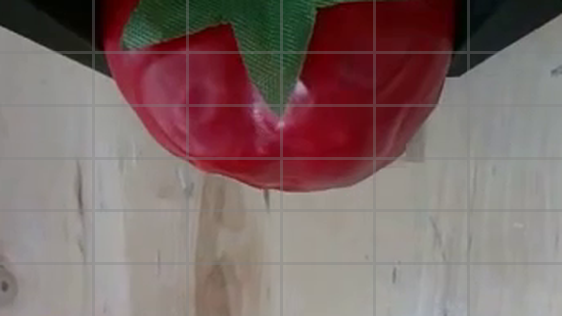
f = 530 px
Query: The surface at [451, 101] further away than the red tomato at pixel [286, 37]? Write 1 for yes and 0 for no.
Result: 1
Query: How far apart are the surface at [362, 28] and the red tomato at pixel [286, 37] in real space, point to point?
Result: 11 millimeters
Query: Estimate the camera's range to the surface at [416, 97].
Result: 83 millimeters
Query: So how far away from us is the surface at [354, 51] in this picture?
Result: 75 millimeters
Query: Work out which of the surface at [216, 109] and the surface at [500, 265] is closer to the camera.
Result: the surface at [216, 109]
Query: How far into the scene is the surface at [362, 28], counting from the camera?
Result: 75 millimeters
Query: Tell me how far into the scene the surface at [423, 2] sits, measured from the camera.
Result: 77 millimeters
